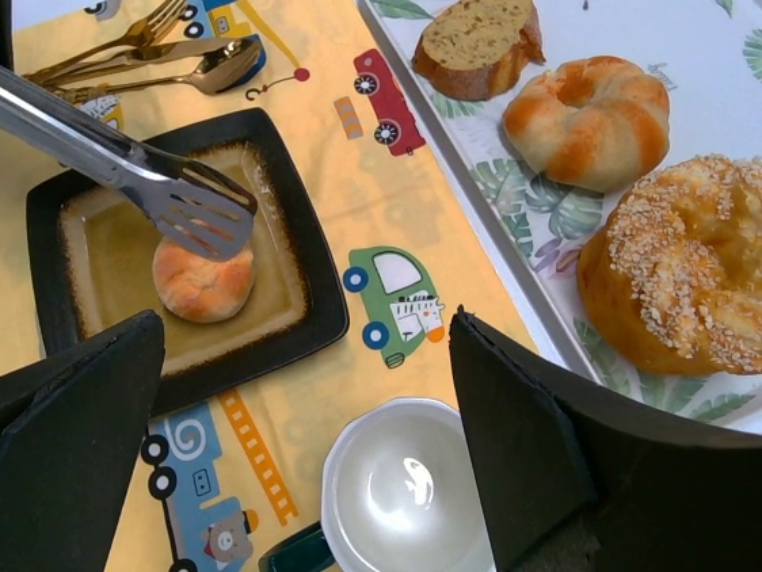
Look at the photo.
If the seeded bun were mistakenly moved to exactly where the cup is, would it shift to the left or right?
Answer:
left
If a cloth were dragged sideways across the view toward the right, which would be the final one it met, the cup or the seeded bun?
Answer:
the seeded bun
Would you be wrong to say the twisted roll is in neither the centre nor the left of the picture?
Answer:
no
